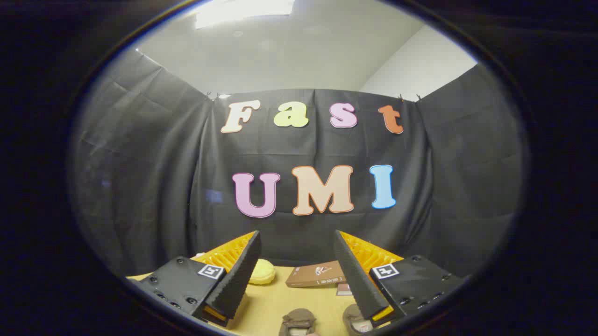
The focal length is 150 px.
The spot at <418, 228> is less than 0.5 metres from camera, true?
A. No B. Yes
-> A
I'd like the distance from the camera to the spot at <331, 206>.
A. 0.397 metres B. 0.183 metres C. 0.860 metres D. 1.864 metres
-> C
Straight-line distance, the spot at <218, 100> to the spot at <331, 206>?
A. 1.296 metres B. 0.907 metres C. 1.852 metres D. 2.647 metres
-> A
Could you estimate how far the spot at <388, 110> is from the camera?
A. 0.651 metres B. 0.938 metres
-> B
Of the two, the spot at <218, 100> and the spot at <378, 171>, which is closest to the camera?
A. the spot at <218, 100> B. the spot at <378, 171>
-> B
